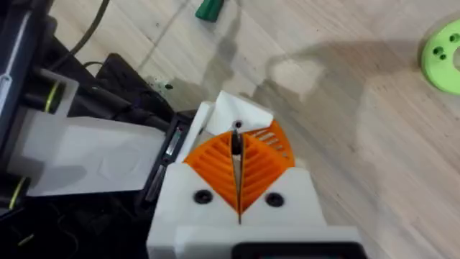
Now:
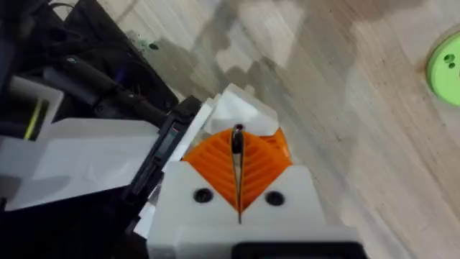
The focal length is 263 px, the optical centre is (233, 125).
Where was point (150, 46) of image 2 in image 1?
[166, 86]
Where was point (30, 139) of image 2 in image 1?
[50, 112]
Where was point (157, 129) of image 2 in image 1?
[163, 133]
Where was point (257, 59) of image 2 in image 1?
[259, 82]
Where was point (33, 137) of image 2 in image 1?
[52, 110]
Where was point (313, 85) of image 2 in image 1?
[315, 99]
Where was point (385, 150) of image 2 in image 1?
[403, 154]
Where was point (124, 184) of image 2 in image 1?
[137, 188]
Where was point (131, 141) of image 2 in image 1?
[140, 138]
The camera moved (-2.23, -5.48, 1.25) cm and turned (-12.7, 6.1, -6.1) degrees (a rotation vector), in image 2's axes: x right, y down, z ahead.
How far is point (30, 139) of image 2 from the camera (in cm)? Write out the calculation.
Same point in image 1: (50, 112)
Lens distortion: small
Corrected for the turn = (50, 112) rotated by (12.7, -6.1, 6.1) degrees = (1, 24)
Parallax in y = 24 - 139 = -115 px
Pixels from centre = 24 - 125 = -101 px
Depth = (focal length * move down - pixels from centre * move ahead) / parallax = (263 * (-5.48) - (-101) * 1.25) / (-115) = (-1441.24 - (-126.25)) / (-115) = -1314.99 / (-115) = 11.4 cm
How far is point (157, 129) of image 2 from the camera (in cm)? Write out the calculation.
Same point in image 1: (163, 133)
Lens distortion: small
Corrected for the turn = (163, 133) rotated by (12.7, -6.1, 6.1) degrees = (133, 64)
Parallax in y = 64 - 129 = -65 px
Pixels from centre = 64 - 125 = -61 px
Depth = (focal length * move down - pixels from centre * move ahead) / parallax = (263 * (-5.48) - (-61) * 1.25) / (-65) = (-1441.24 - (-76.25)) / (-65) = -1364.99 / (-65) = 21.0 cm
